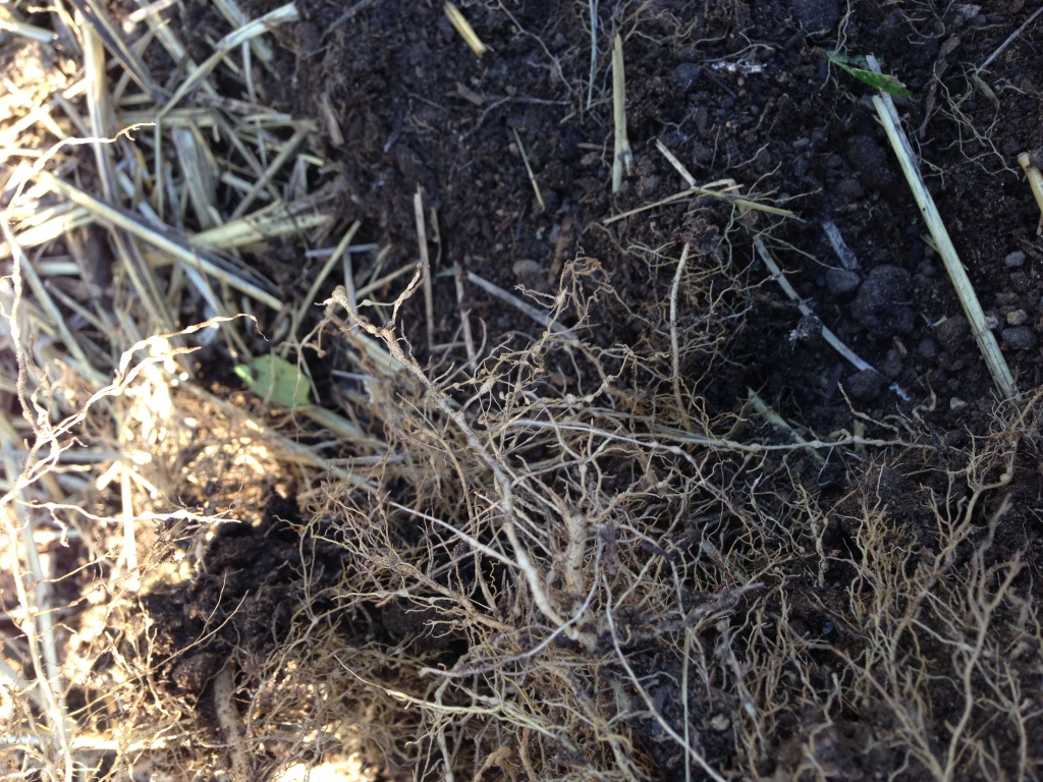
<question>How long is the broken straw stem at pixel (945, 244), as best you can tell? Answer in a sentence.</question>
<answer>The estimate for the length of the broken straw stem at pixel (945, 244) is 87 millimetres.</answer>
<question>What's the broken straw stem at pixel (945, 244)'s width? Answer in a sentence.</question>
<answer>The real-world width of the broken straw stem at pixel (945, 244) is close to 3 millimetres.</answer>
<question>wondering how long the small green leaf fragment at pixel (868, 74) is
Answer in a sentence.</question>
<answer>A ruler laid along the small green leaf fragment at pixel (868, 74) would read about 23 millimetres.</answer>
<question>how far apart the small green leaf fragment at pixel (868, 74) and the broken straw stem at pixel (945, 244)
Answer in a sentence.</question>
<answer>Measured point to point, the small green leaf fragment at pixel (868, 74) and the broken straw stem at pixel (945, 244) are 45 millimetres apart.</answer>
